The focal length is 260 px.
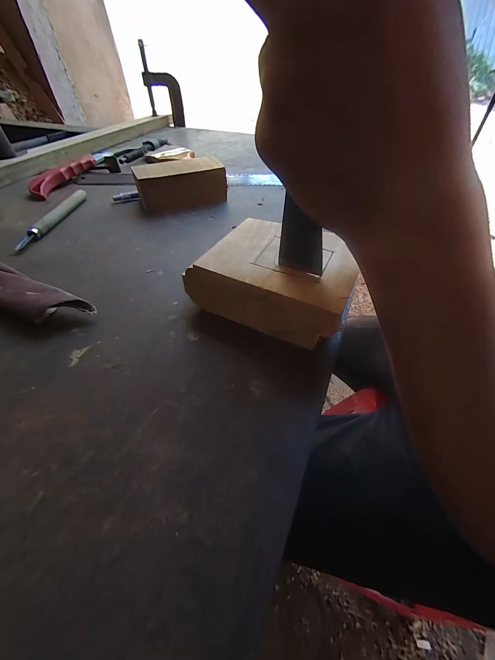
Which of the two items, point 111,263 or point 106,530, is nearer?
point 106,530

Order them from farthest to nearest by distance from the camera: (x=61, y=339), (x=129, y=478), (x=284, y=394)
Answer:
(x=61, y=339), (x=284, y=394), (x=129, y=478)

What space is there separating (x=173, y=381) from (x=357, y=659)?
2.826 ft

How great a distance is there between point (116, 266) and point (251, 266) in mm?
138

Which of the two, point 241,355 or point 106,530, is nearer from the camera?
point 106,530

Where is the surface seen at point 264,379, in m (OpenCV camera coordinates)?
(0.010, 0.029, 0.147)

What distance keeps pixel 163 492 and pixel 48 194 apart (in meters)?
0.410

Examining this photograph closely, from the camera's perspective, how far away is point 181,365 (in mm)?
154

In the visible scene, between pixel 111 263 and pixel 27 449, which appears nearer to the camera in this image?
pixel 27 449

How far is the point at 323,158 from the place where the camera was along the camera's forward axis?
10.8 cm

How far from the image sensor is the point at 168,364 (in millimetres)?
154

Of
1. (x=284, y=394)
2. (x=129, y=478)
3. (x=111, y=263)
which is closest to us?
(x=129, y=478)

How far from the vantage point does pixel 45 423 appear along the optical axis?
0.130 meters

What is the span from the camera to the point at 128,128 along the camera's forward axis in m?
0.561

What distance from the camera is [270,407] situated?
134 mm

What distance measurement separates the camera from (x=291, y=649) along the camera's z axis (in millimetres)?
553

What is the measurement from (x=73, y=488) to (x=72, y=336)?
0.322 ft

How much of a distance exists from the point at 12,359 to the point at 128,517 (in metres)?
0.126

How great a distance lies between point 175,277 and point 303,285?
0.385ft

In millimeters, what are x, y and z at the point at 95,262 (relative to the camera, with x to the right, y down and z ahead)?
(-139, -62, 233)

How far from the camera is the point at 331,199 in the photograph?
11.9cm

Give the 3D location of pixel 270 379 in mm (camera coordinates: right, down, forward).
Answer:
(13, 29, 147)

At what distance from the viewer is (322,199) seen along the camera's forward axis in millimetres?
120
